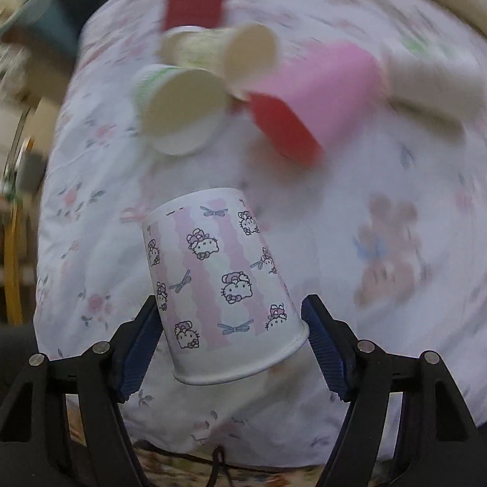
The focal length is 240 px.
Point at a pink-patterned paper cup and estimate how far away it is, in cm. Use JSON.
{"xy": [231, 320], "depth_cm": 8.8}
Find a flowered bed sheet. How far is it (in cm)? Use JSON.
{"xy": [422, 232], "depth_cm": 13.4}
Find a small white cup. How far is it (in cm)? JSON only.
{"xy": [180, 104], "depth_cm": 15.9}
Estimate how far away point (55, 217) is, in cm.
24.1
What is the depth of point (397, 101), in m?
0.134
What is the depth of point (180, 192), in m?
0.201
